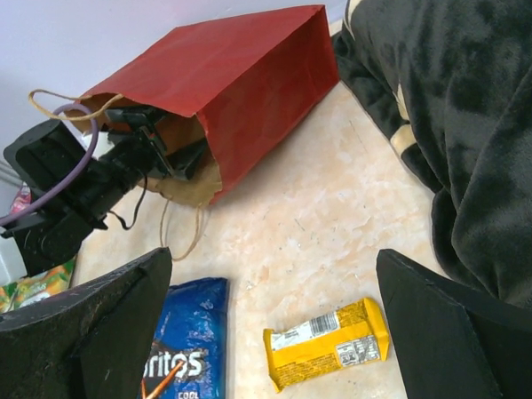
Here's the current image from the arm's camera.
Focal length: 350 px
Measure the gap from the fingertips to the bag at [238, 80].
[1] 268 mm
[2] 538 mm
-> 1
The small yellow packet at [340, 339] sideways from the fingers: how far?
[1] right: 62 mm
[2] left: 62 mm
-> 1
Approach-axis distance from fingertips to the small yellow packet at [340, 339], please.
[1] 84 mm
[2] 42 mm
-> 2
